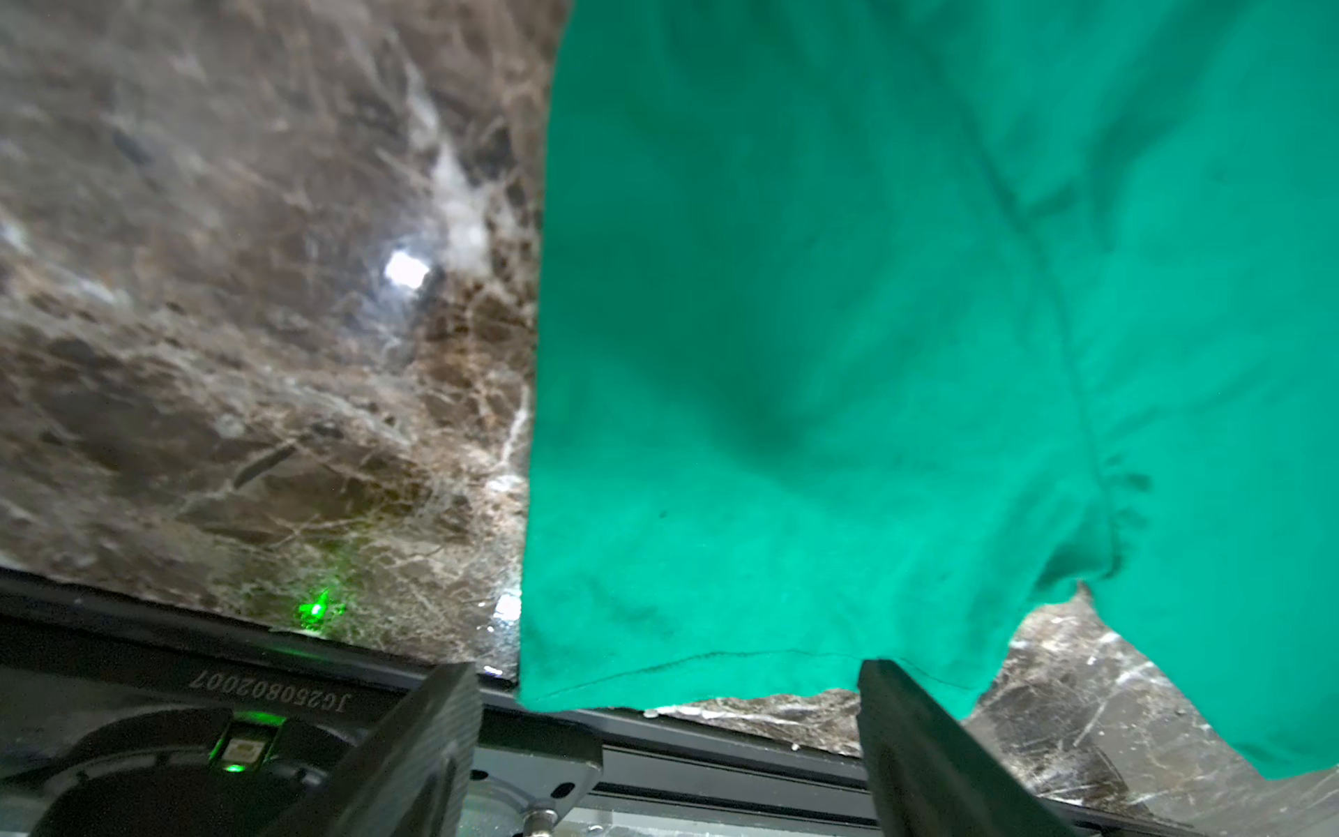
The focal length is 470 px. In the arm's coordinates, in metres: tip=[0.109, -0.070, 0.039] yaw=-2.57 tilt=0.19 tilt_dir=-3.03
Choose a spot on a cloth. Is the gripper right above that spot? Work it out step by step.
Cloth: pixel (941, 283)
Going straight down, the gripper lands at: (643, 555)
Gap right in the image ≈ 0.065 m
Gap up in the image ≈ 0.064 m
Image right, in the arm's axes = (cos(yaw), sin(yaw)) = (cos(-2.57), sin(-2.57)) = (-0.841, -0.541)
Image up, in the arm's axes = (-sin(yaw), cos(yaw)) = (0.541, -0.841)
Move = gap right × image right + gap up × image up = 0.065 × (-0.841, -0.541) + 0.064 × (0.541, -0.841) = (-0.020, -0.089) m
New position = tip + move = (0.109, -0.070) + (-0.020, -0.089) = (0.089, -0.159) m
Distance to move = √((-0.020)² + (-0.089)²) = 0.091 m
Lined up (within 0.02 m)? 0.091 ≥ 0.02, so no
